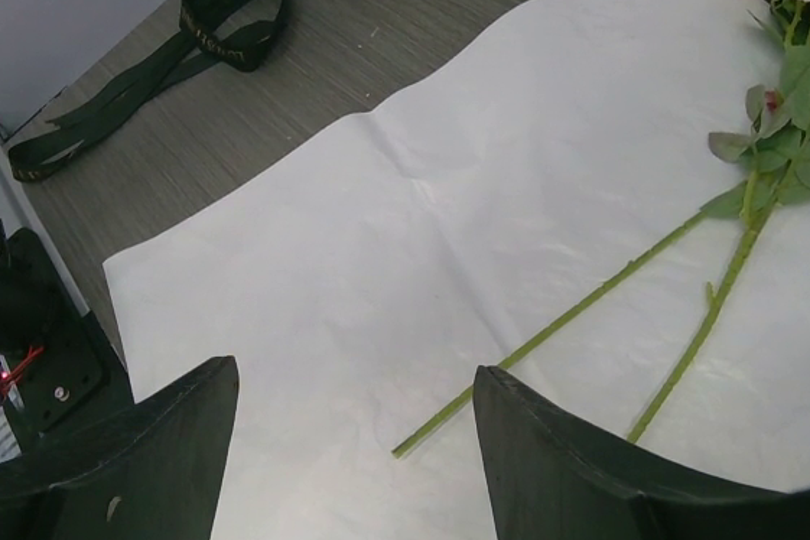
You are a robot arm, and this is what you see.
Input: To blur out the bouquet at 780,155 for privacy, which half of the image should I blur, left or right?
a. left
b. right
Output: b
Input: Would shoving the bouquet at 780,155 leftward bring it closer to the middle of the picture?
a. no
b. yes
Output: b
